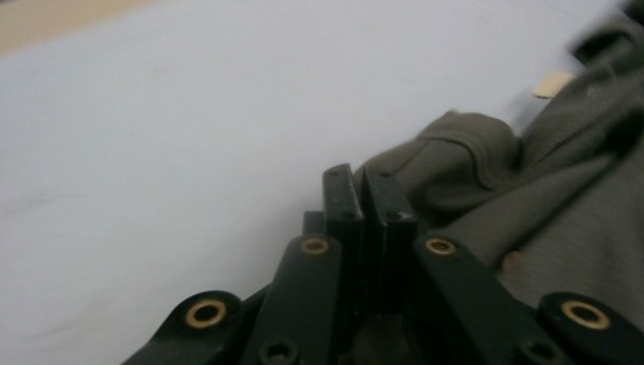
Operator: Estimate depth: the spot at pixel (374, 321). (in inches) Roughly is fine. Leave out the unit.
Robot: 3
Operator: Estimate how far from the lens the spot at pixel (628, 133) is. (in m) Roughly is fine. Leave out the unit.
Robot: 0.15
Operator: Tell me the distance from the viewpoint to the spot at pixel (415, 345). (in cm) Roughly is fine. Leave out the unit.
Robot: 8
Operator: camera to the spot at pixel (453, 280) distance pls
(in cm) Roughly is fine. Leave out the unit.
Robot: 7
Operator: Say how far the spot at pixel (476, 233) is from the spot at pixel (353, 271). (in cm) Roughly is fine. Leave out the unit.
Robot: 6
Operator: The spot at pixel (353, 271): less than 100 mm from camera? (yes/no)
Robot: yes
